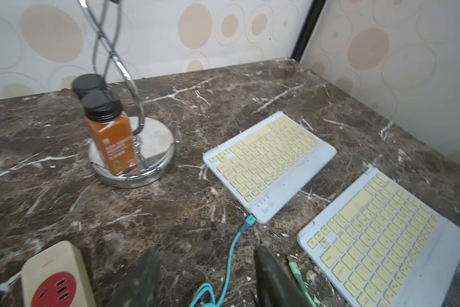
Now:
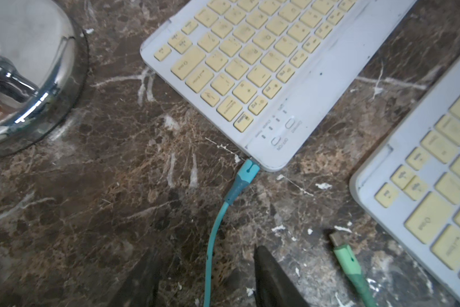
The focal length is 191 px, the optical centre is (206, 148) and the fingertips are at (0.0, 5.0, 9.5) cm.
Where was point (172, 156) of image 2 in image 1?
[213, 206]
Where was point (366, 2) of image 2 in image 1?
[303, 160]
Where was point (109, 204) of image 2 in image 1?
[180, 222]
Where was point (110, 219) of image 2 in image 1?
[180, 230]
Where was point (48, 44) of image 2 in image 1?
[163, 144]
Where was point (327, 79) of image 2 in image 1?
[286, 187]
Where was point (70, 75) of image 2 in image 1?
[170, 159]
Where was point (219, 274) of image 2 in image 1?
[234, 267]
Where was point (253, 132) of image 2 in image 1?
[253, 203]
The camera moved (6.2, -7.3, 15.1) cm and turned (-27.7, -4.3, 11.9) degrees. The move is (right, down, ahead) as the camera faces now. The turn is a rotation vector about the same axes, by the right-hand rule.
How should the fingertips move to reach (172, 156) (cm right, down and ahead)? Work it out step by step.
Match in image 1: (213, 206)
Lens distortion: small
Without the rotation = (213, 206) rotated by (27.7, 4.3, -11.9) degrees = (229, 108)
Parallax in x = 229 − 172 = 57 px
Pixels from centre = 229 − 206 = 23 px
Depth = (focal length × move right − pixels from centre × move ahead) / parallax = (191 × 6.2 − 23 × 15.1) / 57 = (1184.2 − 347.3) / 57 = 836.9 / 57 = 14.7 cm
Right of the camera ≈ -2.5 cm
Down from the camera ≈ 0.5 cm
From the fingertips = (right, down, depth) − fingertips = (-2.5, 0.5, 14.7) − (0.0, 5.0, 9.5) = (-2.5, -4.5, 5.2) cm
Is that point where the fingertips would close? no
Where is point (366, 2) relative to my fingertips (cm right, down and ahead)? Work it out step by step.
Match in image 1: (303, 160)
Lens distortion: small
Without the rotation = (303, 160) rotated by (27.7, 4.3, -11.9) degrees = (325, 34)
Parallax in x = 325 − 366 = -41 px
Pixels from centre = 325 − 206 = 119 px
Depth = (focal length × move right − pixels from centre × move ahead) / parallax = (191 × 6.2 − 119 × 15.1) / (-41) = (1184.2 − 1796.9) / (-41) = -612.7 / (-41) = 14.9 cm
Right of the camera ≈ 12.5 cm
Down from the camera ≈ -10.7 cm
From the fingertips = (right, down, depth) − fingertips = (12.5, -10.7, 14.9) − (0.0, 5.0, 9.5) = (12.5, -15.7, 5.4) cm
Is that point where the fingertips would close? no
